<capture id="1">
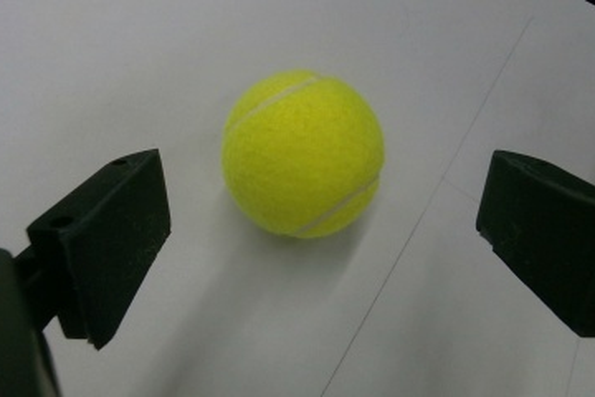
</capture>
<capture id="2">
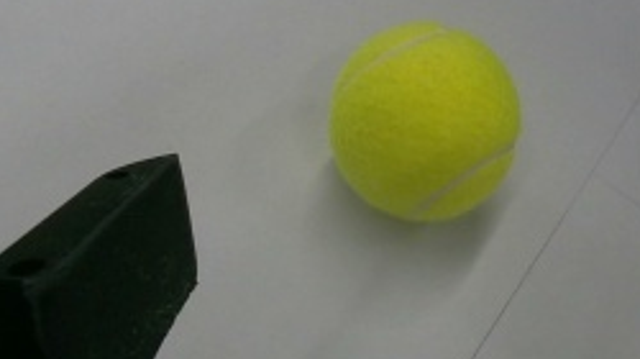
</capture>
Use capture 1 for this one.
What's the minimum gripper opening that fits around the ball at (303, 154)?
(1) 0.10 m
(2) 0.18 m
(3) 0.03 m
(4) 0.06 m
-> 4
